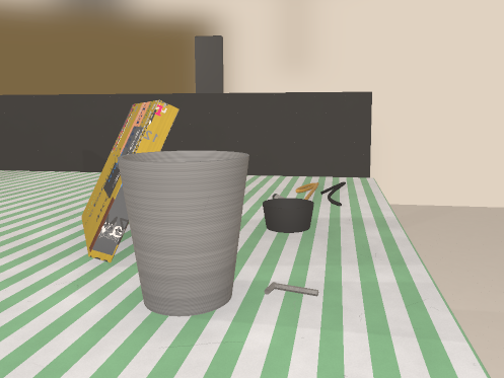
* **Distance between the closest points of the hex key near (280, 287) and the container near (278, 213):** 5.7 in
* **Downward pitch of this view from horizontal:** 10°
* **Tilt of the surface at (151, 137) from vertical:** 0°
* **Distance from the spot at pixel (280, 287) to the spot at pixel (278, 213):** 6.0 in
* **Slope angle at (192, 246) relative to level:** 83°
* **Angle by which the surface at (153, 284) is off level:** 82°
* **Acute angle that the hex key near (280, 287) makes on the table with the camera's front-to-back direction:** 64°
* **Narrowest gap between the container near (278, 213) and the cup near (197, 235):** 5.4 in
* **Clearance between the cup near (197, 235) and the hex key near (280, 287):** 0.9 in
